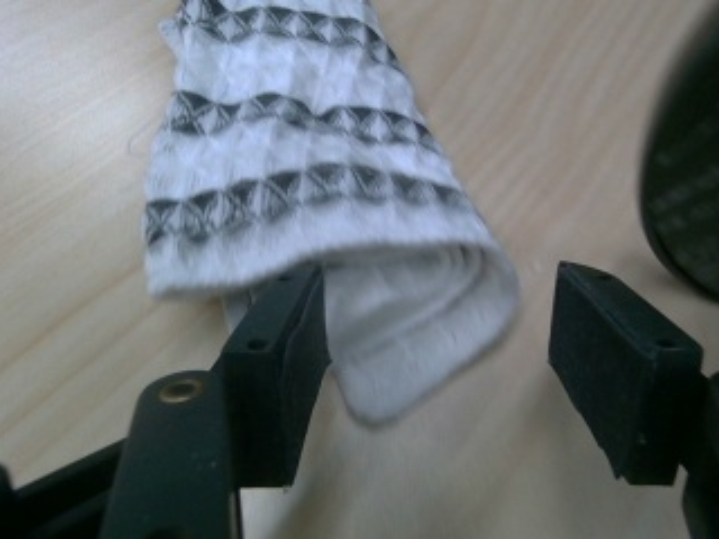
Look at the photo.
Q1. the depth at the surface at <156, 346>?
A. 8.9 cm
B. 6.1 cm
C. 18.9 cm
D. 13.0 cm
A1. D

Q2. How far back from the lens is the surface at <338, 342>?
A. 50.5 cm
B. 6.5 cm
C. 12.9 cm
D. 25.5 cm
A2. C

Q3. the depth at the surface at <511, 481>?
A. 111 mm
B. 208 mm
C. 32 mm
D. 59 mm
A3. A

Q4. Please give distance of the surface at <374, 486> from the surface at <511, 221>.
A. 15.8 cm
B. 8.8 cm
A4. B

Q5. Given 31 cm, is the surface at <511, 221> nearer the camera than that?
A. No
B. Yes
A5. B

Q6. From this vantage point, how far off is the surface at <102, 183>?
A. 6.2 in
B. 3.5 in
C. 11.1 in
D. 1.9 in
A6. A

